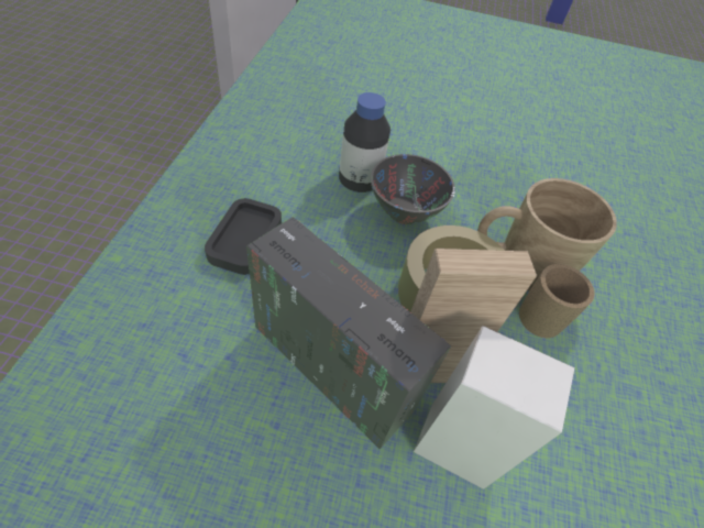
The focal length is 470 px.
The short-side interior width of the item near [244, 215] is 0.042 metres.
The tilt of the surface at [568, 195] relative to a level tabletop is 89°.
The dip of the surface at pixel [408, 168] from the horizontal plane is 65°.
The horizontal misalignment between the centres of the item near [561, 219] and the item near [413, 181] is 0.154 metres.
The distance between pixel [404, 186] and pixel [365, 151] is 0.067 metres.
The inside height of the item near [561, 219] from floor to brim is 0.084 metres.
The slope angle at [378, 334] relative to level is 0°.
